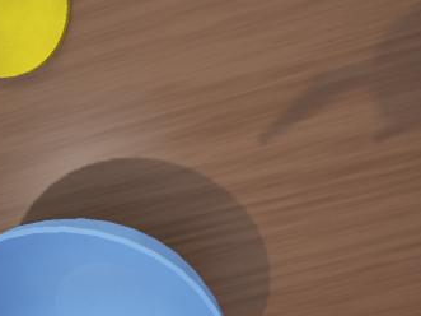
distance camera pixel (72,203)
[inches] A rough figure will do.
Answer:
8 in
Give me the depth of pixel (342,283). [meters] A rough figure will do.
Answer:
0.23 m
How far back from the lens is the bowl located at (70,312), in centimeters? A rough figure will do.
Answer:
23 cm
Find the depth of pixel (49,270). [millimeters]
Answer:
217 mm
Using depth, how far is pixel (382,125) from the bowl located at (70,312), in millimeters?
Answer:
243 mm
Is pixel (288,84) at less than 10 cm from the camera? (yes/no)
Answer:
no
